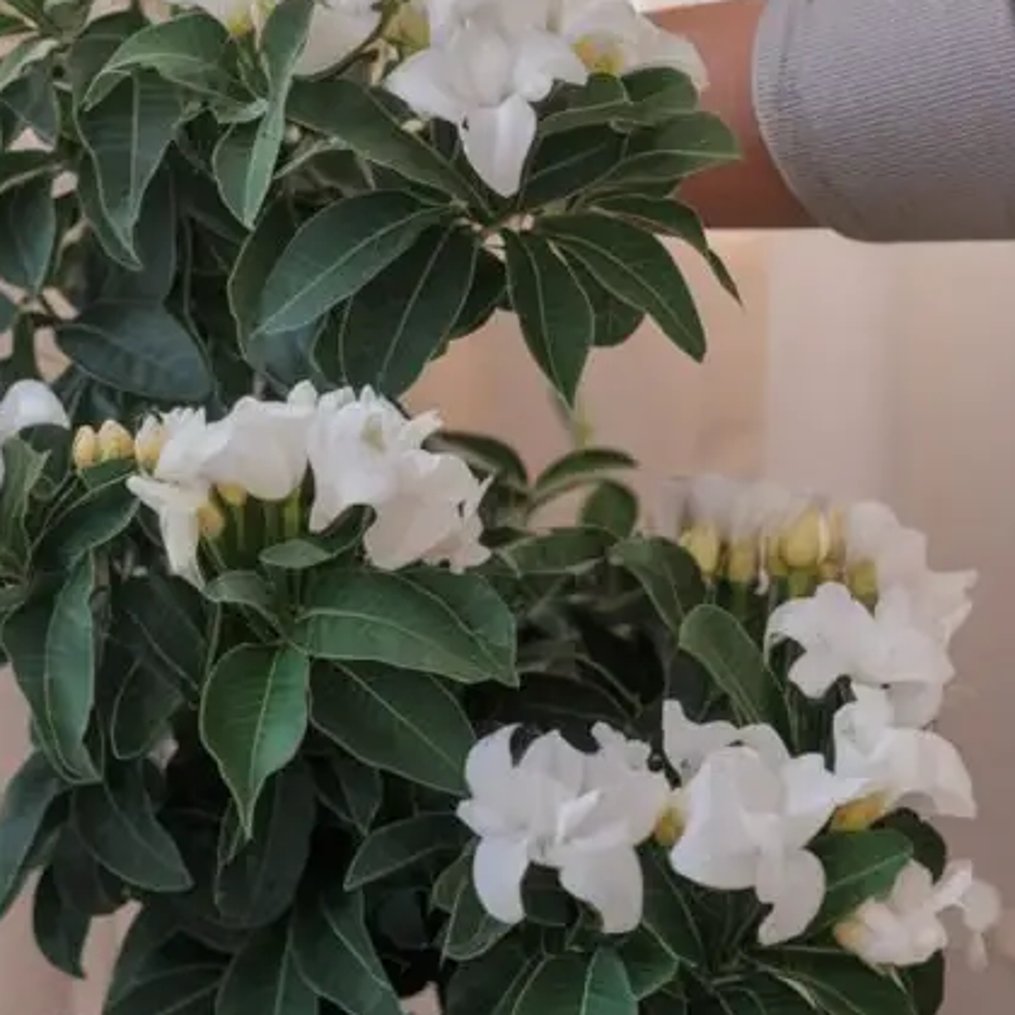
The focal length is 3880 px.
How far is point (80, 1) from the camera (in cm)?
135.5
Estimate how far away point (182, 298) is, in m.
1.419
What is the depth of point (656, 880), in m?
1.286
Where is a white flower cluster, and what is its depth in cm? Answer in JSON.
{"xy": [426, 18], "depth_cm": 130.5}
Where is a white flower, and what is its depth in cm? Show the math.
Position in the image: (750, 818)
Endpoints: (673, 704), (808, 926)
Size in the image = √((808 - 673)² + (926 - 704)²) = 260 px
Physical size ≈ 8.5 cm
Distance from the camera = focal length × physical size / size in the image = 3880 × 8.5 / 260 = 126.8 cm
